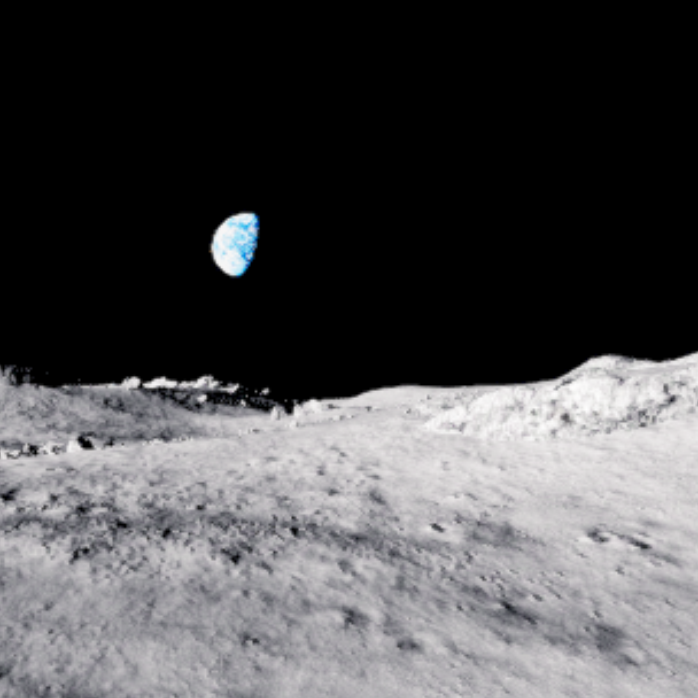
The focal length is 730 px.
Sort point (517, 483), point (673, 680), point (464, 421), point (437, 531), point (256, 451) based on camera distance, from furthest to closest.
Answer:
1. point (256, 451)
2. point (464, 421)
3. point (517, 483)
4. point (437, 531)
5. point (673, 680)

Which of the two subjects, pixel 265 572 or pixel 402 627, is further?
pixel 265 572

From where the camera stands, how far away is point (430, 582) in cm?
1600

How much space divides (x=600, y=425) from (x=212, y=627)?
20.9 metres

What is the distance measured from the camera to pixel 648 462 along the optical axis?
2517cm

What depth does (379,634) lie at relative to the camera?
1331 centimetres

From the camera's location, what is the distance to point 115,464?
1520 inches

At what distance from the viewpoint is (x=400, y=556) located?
17875mm

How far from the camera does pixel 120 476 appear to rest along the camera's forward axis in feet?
111

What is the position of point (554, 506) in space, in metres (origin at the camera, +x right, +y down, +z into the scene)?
(6.41, 4.94, 21.80)

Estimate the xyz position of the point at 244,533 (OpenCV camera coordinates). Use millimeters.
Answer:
(-2831, 5244, 20565)

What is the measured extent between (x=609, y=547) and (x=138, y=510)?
48.8 ft

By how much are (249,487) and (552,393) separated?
1311 cm

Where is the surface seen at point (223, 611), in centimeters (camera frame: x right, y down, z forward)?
(-243, 527, 1449)

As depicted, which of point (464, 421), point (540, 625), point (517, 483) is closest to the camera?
point (540, 625)

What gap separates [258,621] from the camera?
552 inches

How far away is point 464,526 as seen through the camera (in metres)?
20.4

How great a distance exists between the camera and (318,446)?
37740mm

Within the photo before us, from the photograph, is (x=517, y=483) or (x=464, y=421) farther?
(x=464, y=421)

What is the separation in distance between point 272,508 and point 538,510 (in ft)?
28.0

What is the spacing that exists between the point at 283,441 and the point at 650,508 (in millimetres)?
24047

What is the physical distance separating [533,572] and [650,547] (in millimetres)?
3562
